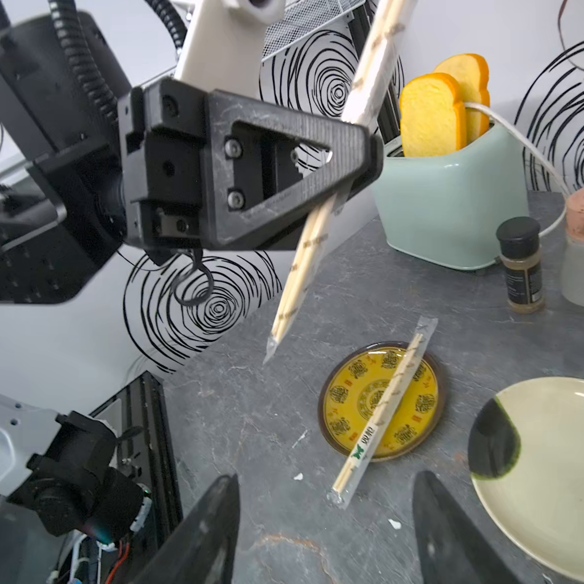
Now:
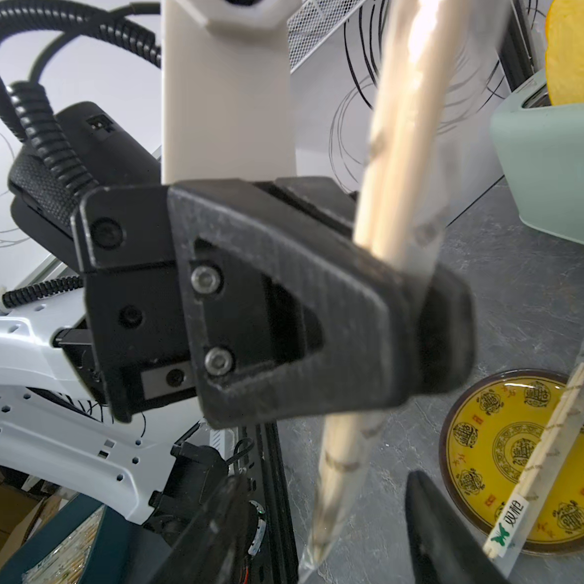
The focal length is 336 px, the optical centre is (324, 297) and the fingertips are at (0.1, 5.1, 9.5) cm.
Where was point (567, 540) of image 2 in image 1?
[401, 449]
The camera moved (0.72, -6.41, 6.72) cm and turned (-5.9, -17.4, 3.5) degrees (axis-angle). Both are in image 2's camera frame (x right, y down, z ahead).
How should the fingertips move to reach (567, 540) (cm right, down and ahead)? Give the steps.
Same point in image 1: (401, 449)
Lens distortion: small
Without the rotation = (401, 449) rotated by (5.9, 17.4, -3.5) degrees = (524, 417)
Disparity in y = 417 − 540 = -123 px
Pixels from centre = 417 − 297 = 120 px
Depth = (focal length × move down − pixels from centre × move ahead) / disparity = (336 × (-6.41) − 120 × 6.72) / (-123) = (-2153.76 − 806.4) / (-123) = -2960.16 / (-123) = 24.1 cm
Right of the camera ≈ 17.5 cm
Down from the camera ≈ 16.4 cm
From the fingertips = (right, down, depth) − fingertips = (17.5, 16.4, 24.1) − (0.1, 5.1, 9.5) = (17.4, 11.3, 14.6) cm
Would the fingertips close on that exact spot? no
